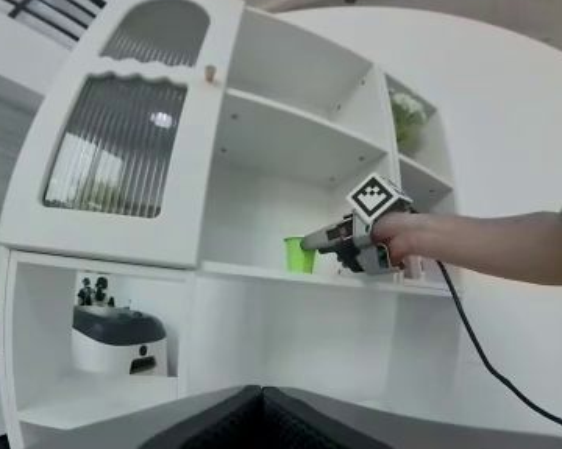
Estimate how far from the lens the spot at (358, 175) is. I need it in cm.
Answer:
64.6 cm
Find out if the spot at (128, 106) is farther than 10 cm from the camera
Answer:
yes
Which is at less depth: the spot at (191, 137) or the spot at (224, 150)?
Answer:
the spot at (191, 137)
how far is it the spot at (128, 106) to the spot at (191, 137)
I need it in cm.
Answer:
12.6 cm
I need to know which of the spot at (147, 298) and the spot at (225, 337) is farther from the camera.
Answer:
the spot at (147, 298)
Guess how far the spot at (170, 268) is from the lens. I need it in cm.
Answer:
30.7 cm
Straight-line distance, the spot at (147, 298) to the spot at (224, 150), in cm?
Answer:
128.2 cm
